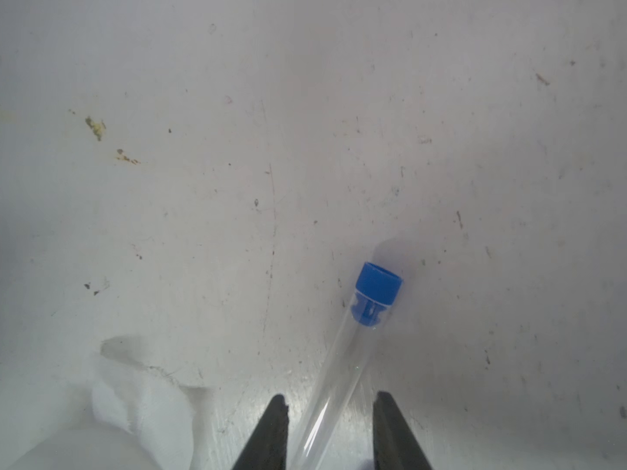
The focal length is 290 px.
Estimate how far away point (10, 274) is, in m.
0.17
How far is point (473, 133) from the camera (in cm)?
10.8
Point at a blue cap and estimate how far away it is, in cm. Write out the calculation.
Position in the image: (379, 283)
Opposite edges: (359, 275), (397, 293)
Apparent size = sqrt((397 - 359)**2 + (293 - 275)**2) = 42 px
Physical size ~ 1.6 cm
Distance = focal length * physical size / apparent size = 290 * 1.6 / 42 = 11.0 cm
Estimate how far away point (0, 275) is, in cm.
17.2
